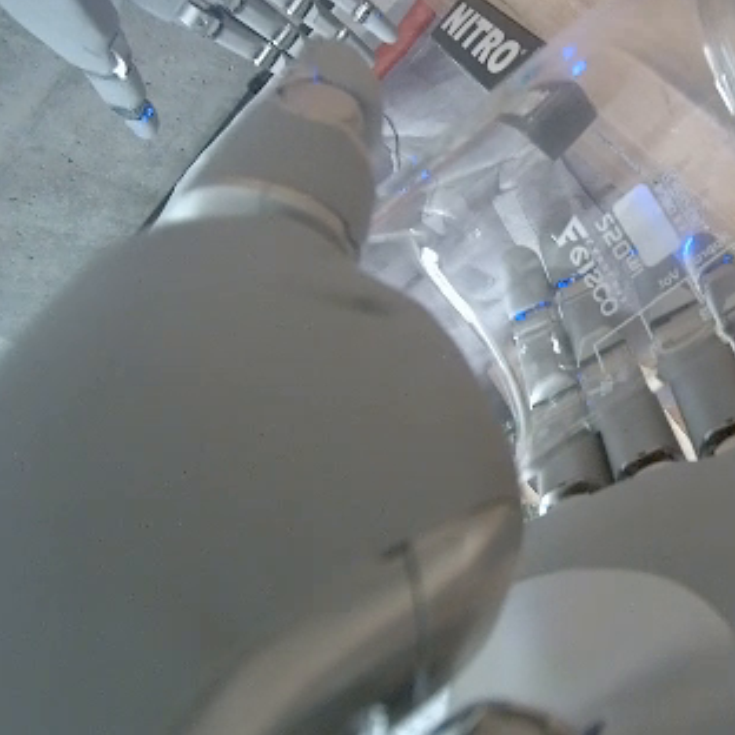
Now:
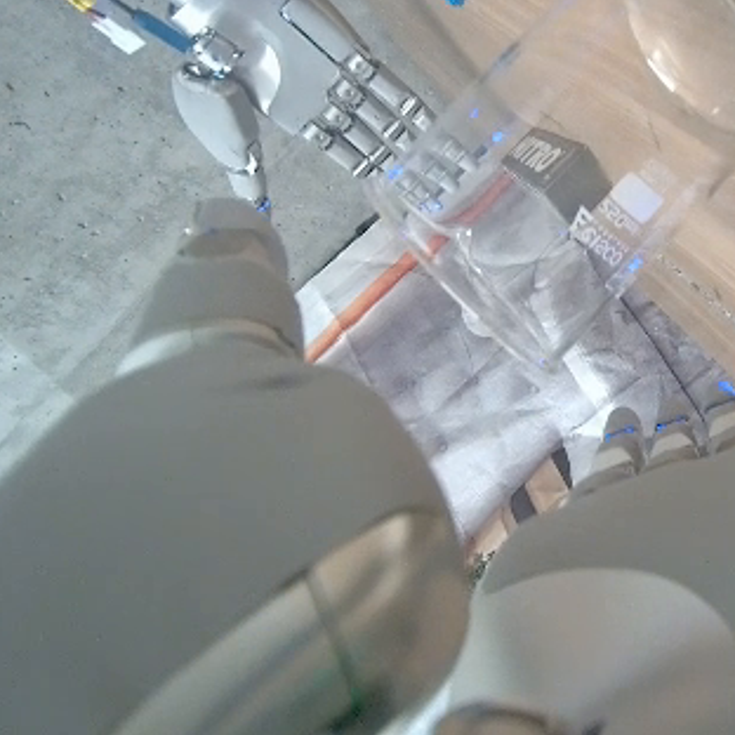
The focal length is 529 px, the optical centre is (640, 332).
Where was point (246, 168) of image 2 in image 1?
[114, 71]
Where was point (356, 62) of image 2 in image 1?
out of view
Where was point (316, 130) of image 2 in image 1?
[197, 13]
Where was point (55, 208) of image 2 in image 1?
out of view
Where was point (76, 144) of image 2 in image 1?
out of view
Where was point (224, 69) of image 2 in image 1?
out of view
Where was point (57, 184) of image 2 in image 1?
out of view
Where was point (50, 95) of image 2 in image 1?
out of view
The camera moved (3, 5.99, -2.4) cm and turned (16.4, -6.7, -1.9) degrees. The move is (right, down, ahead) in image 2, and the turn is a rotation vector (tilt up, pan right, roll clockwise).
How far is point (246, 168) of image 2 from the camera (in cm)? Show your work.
Match in image 1: (114, 71)
Lens distortion: small, but non-square pixels can throw off triangulation
Estimated depth ≈ 38.6 cm
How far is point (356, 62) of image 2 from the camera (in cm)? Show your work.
Match in image 1: out of view, so can't triangulate
Estimated depth ≈ 39.4 cm
